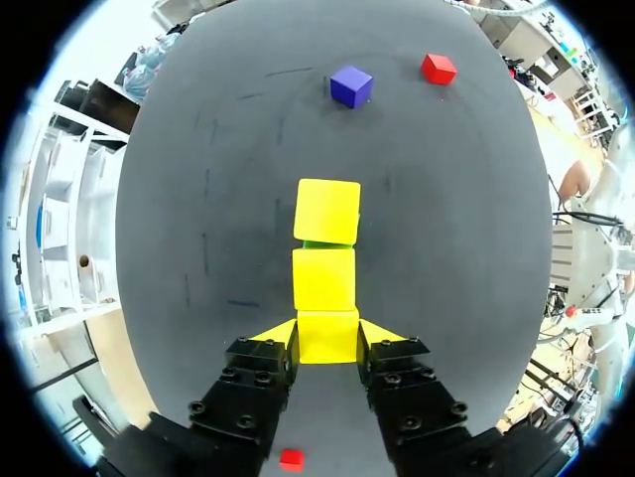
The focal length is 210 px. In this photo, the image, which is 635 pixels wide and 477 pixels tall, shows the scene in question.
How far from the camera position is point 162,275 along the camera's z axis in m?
0.198

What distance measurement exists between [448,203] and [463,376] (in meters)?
0.212

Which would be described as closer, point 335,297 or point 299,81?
point 335,297

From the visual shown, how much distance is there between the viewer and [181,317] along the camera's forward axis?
7.76 inches

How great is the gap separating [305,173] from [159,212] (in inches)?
7.54

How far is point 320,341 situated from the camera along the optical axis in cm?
9.8

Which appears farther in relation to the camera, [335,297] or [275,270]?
[275,270]

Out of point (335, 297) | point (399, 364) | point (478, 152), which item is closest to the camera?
point (399, 364)

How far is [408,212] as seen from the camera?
182 mm

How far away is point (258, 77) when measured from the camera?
0.622ft

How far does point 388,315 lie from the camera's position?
0.185 meters

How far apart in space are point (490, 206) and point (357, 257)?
0.534ft

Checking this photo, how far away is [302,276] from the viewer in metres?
0.099

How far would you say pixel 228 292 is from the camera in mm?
193

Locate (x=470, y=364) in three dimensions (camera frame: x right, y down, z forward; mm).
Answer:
(176, 149, 179)

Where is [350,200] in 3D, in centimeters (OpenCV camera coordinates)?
(1.1, -2.0, 9.7)

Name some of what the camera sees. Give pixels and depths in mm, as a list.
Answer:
- end yellow cube [327, 329]: 98 mm

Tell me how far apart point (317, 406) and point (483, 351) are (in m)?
0.213
